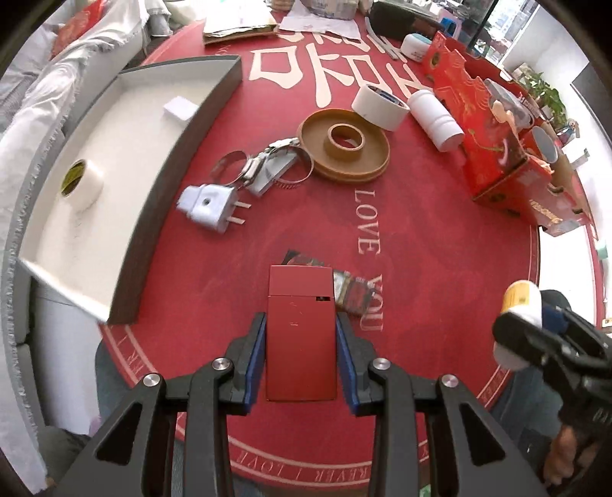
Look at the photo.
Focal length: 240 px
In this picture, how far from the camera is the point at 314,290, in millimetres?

approx. 117 mm

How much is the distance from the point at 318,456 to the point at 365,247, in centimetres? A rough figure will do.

approx. 17 cm

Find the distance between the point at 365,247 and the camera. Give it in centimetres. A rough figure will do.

approx. 18 cm

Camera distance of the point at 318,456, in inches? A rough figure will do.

approx. 5 in

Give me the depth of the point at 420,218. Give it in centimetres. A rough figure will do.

approx. 19 cm

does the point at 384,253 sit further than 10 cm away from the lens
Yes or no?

yes

